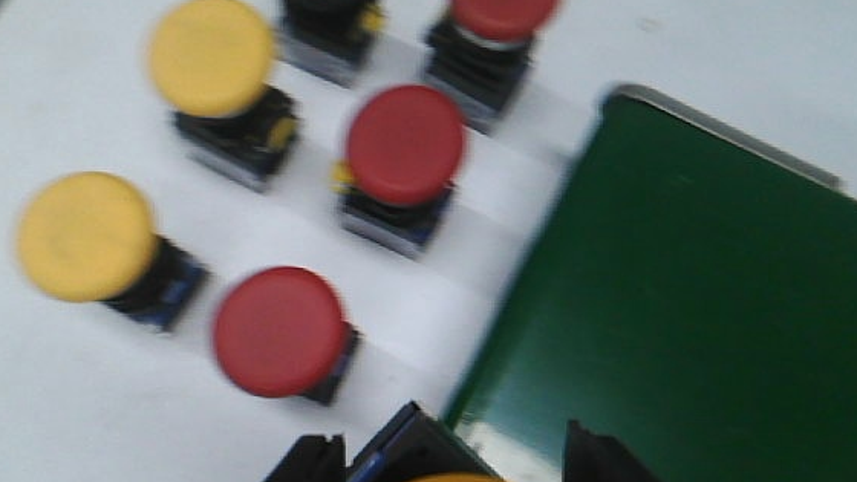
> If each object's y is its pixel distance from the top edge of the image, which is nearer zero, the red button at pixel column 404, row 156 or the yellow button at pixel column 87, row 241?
the red button
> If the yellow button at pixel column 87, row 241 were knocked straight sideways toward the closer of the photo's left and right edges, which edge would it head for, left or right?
left
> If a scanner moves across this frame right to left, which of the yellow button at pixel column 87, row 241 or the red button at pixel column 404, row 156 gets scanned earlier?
the red button
